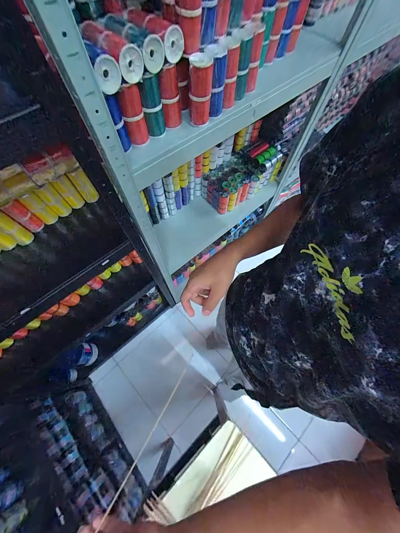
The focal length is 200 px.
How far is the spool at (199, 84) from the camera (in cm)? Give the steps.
Opposite edges: (200, 51), (200, 126)
Real size: about 15.0 cm
Apparent size = 126 - 51 = 75 px
Depth = focal length * real size / apparent size = 200 * 15.0 / 75 = 40.0 cm
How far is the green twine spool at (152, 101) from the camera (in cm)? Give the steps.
Opposite edges: (147, 72), (156, 136)
Real size: about 12.9 cm
Apparent size = sqrt((156 - 147)^2 + (136 - 72)^2) = 65 px
Depth = focal length * real size / apparent size = 200 * 12.9 / 65 = 39.7 cm
